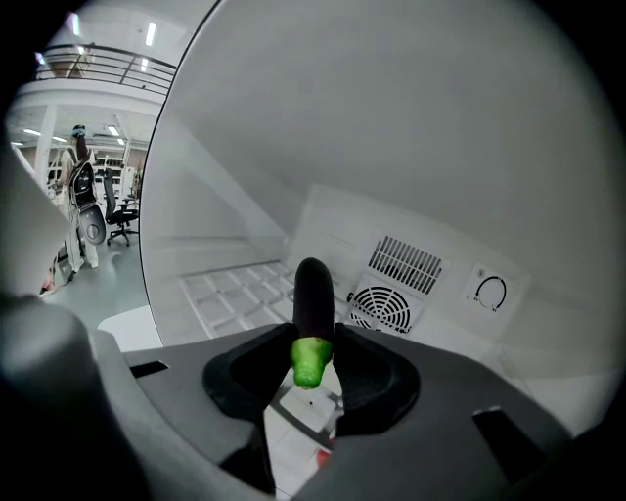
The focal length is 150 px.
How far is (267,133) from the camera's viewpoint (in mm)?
88

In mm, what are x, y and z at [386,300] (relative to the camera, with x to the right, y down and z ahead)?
(93, 65, 172)

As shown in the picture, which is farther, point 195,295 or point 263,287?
point 263,287

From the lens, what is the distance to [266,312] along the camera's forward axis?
13.2cm

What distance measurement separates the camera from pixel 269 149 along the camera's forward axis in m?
0.117

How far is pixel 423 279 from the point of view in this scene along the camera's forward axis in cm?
15.3

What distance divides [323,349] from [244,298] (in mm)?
93

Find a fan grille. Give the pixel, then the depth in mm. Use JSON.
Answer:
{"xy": [384, 305], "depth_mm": 172}

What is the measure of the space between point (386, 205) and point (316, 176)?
3.71 inches

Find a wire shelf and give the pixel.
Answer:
(230, 293)

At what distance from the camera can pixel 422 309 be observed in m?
0.153

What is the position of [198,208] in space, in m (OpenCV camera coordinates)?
(-0.108, -0.038, 0.114)

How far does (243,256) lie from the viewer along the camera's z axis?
18.4 cm

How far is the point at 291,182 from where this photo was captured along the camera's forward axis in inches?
7.66

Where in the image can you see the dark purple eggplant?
(313,299)

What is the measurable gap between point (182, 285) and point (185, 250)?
3.4 centimetres

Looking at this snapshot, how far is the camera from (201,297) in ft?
0.370

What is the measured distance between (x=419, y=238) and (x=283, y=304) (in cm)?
17.4

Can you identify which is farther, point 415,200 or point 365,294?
point 365,294
